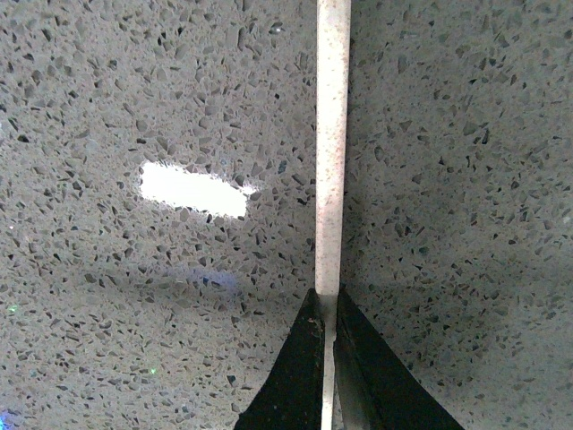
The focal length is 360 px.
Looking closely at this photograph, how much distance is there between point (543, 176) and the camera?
0.285 ft

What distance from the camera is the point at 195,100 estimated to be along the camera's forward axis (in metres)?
0.085

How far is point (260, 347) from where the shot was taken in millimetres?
106

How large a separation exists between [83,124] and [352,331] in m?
0.082

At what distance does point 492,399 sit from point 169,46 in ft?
0.442

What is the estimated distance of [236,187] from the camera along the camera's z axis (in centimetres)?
9.2

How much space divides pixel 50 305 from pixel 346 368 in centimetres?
8.8

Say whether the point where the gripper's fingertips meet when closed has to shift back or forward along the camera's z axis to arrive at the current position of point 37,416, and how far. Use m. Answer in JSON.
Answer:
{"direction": "forward", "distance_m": 0.019}

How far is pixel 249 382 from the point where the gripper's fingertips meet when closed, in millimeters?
36

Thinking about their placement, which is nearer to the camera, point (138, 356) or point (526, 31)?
point (526, 31)

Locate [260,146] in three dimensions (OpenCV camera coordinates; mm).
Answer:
(-6, -18, 88)

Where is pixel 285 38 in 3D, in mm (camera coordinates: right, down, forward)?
(0, -41, 80)

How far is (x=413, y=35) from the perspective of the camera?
0.078m

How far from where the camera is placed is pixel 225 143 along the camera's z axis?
8.8cm

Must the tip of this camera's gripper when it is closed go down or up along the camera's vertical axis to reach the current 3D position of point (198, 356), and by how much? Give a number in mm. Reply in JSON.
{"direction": "down", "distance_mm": 20}

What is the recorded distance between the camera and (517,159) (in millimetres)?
86

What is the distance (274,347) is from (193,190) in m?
0.052

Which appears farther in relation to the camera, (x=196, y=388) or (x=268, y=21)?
(x=196, y=388)

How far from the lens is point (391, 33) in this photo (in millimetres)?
78

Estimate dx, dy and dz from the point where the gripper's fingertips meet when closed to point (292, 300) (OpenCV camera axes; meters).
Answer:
(-0.006, 0.000, 0.000)

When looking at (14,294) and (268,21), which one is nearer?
(268,21)

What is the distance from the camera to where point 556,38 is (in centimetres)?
7.8

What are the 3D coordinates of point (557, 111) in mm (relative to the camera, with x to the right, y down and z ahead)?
(63, -25, 82)

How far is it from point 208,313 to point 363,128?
67 mm

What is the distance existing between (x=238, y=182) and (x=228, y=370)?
0.195ft
